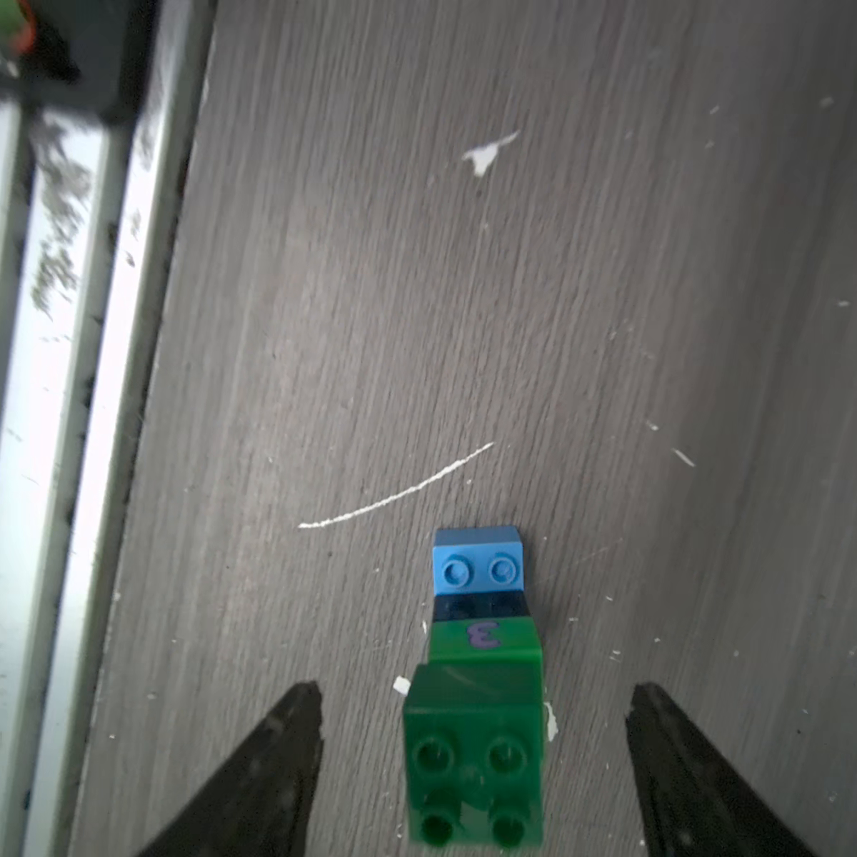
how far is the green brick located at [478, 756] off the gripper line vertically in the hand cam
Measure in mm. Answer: 23 mm down
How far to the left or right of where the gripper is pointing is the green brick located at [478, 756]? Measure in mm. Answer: 2 mm left
